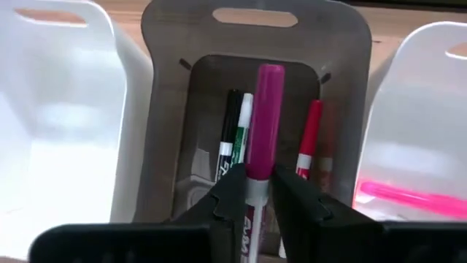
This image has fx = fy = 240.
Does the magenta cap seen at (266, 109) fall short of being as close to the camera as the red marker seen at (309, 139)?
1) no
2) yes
1)
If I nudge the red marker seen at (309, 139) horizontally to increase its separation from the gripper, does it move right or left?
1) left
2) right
2)
